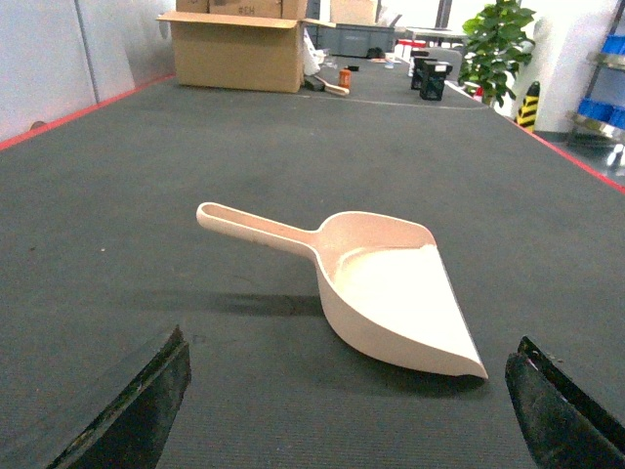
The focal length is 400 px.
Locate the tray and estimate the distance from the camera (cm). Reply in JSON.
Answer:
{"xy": [391, 294], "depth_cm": 44.1}

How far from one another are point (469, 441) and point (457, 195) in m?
0.509

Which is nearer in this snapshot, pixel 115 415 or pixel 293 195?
pixel 115 415

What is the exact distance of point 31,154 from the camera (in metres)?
0.779

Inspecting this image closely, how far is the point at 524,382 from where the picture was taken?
9.5 centimetres

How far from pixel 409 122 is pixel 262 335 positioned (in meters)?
0.997

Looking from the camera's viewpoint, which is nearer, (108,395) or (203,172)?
(108,395)

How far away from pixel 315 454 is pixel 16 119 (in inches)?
39.01

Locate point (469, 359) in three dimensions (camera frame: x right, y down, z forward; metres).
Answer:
(0.124, 0.096, 0.330)

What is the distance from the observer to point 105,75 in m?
1.188

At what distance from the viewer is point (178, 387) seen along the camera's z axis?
0.096 meters

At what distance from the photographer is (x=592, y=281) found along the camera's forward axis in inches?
19.53

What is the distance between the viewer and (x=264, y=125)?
1.091 metres

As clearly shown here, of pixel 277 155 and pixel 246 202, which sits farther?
pixel 277 155

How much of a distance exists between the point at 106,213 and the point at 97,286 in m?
0.191

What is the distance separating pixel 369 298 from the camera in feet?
1.420

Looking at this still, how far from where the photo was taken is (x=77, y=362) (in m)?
0.338

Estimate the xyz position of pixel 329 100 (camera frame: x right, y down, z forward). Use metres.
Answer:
(0.028, -0.535, 1.452)
